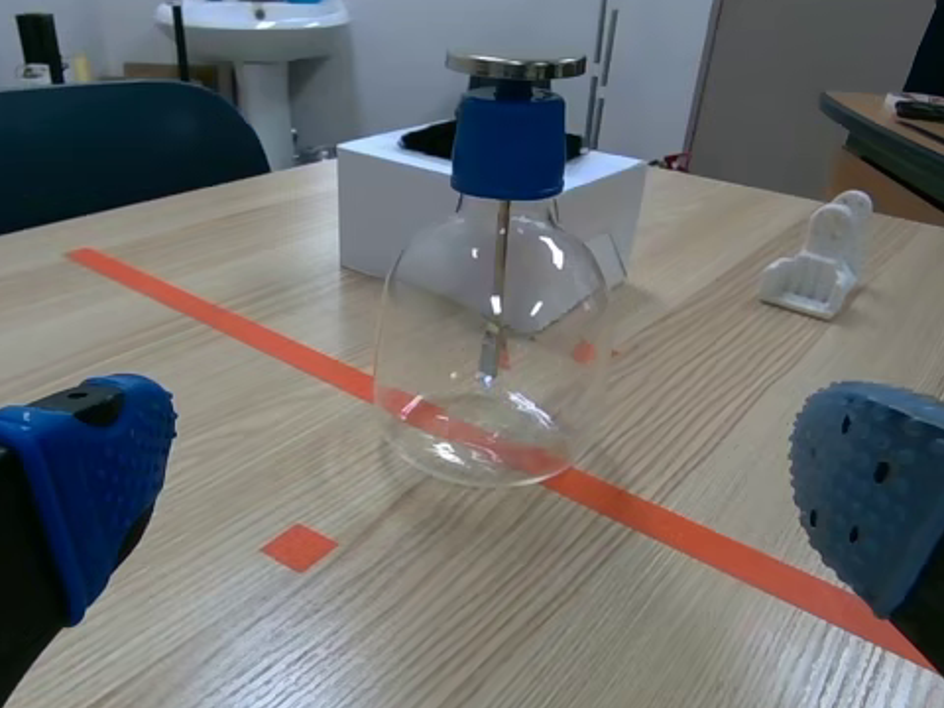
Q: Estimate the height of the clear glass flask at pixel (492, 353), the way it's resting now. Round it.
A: approx. 10 centimetres
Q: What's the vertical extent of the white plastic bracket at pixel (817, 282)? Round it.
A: approx. 6 centimetres
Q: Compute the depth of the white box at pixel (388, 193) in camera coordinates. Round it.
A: approx. 46 centimetres
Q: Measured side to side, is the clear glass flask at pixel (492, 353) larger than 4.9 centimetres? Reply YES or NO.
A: YES
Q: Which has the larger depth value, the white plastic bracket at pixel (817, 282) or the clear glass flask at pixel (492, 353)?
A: the white plastic bracket
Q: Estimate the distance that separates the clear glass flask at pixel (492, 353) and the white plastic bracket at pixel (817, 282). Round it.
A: approx. 31 centimetres
